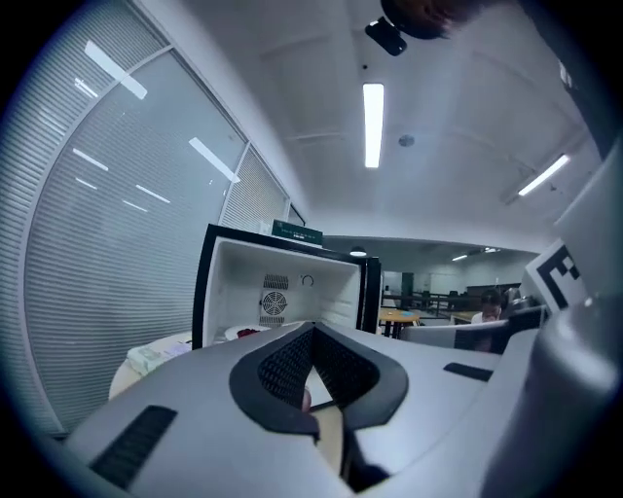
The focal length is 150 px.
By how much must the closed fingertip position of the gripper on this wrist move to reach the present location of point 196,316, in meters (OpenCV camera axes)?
(-0.224, 0.071, 0.113)

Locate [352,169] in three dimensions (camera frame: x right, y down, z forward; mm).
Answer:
(809, -1566, 2563)

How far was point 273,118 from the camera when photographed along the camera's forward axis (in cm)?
158.3

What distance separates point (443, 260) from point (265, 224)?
195.66 inches

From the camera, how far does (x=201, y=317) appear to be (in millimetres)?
228

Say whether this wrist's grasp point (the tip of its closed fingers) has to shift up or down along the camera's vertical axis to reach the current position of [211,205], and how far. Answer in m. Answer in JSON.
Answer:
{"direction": "up", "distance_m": 0.402}

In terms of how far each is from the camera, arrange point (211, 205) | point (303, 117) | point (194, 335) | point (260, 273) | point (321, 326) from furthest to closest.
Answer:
point (303, 117) → point (211, 205) → point (260, 273) → point (194, 335) → point (321, 326)

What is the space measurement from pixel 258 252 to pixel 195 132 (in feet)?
3.853

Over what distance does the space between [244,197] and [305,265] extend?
1241mm

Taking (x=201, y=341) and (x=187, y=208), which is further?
(x=187, y=208)

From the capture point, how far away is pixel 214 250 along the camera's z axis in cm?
25.7

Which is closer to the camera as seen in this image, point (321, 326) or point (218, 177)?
point (321, 326)

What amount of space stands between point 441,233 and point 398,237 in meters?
0.932

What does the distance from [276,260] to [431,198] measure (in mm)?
3571

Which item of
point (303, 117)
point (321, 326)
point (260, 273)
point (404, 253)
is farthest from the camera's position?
point (404, 253)

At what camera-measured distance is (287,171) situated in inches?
84.18

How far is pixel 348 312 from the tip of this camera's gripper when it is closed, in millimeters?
347

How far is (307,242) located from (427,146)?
2.707 meters

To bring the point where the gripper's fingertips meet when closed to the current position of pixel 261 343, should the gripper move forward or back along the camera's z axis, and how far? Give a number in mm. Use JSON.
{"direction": "back", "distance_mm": 35}

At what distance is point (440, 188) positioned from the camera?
2296 mm

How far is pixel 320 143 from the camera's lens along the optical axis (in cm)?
210.3

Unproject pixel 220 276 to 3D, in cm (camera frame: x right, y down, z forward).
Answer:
(-22.4, 6.4, 33.0)

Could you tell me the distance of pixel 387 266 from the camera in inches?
158.71

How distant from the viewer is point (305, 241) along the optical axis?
429 millimetres

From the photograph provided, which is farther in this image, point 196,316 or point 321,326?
point 196,316

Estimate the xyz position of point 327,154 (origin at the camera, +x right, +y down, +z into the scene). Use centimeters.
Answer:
(29.5, -170.6, 230.7)

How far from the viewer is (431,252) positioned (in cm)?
369.8
